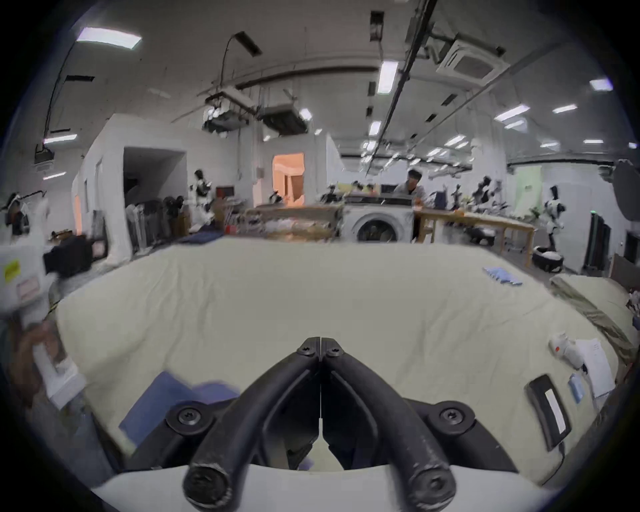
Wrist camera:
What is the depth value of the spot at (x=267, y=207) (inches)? 69.9 inches
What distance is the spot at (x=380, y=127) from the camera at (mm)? 6070 millimetres
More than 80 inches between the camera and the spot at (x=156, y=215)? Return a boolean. True
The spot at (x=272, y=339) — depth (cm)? 34.7 centimetres
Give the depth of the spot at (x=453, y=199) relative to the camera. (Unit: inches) 210.3 inches
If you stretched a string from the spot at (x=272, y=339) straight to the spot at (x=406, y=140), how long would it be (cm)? 950.1 centimetres
